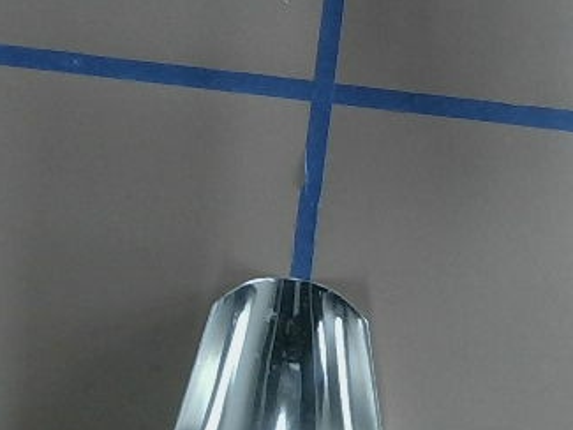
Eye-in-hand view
In this picture, how far from the camera is the surface at (6, 214), in centimetres? Round it. Reply in plain English. Answer: The z-distance from the camera to the surface at (6, 214) is 39cm.
Is the separation between the surface at (136, 233) and the camera under 20cm? Return a boolean. Answer: False
camera to the surface at (520, 171) distance pls
Measure in centimetres. Round it. Reply in plain English. Answer: The camera is separated from the surface at (520, 171) by 38cm.
Range to the surface at (53, 104), in centimetres? Round it. Reply in plain English. Answer: The z-distance from the camera to the surface at (53, 104) is 39cm.
How far is the surface at (62, 106) from where the picture was taken, in centimetres? Round it. Reply in plain English. Answer: In this image, the depth of the surface at (62, 106) is roughly 39cm.
